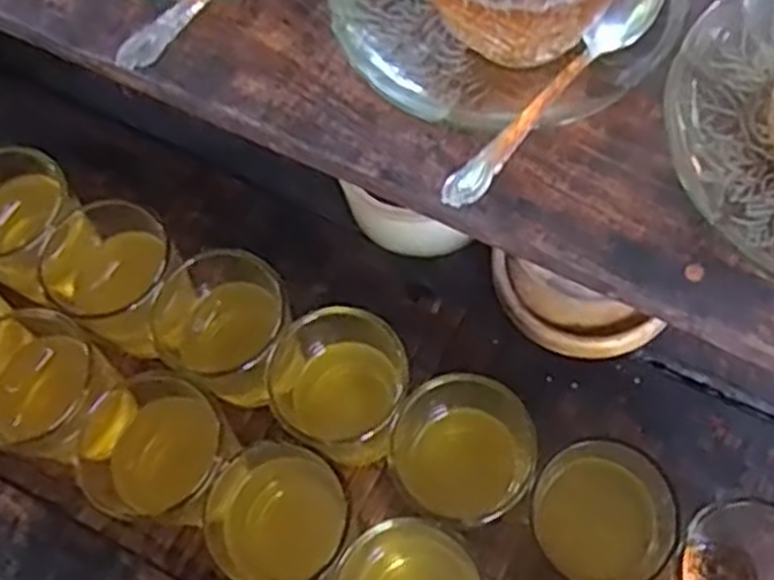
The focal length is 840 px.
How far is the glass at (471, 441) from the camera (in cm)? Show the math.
Opposite edges: (462, 373), (463, 528)
True size ≈ 7.0 cm
Size in the image = sqrt((463 - 462)^2 + (528 - 373)^2) = 155 px
Distance from the camera = focal length * true size / size in the image = 840 * 7.0 / 155 = 37.9 cm
